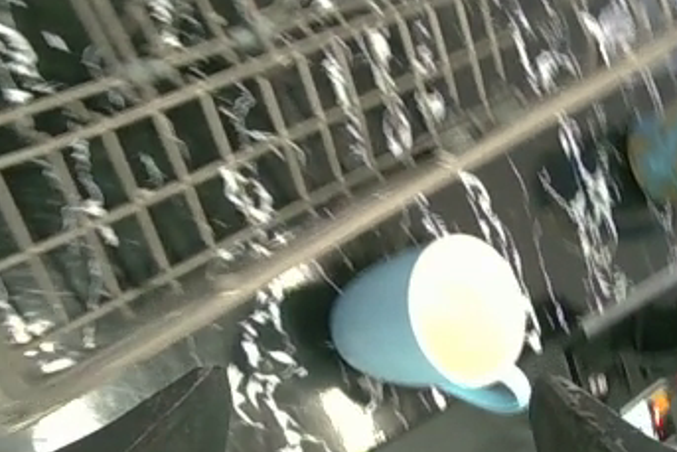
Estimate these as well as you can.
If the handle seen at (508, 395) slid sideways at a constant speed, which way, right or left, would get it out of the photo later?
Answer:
left
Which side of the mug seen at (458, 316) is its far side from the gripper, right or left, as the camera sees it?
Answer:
right
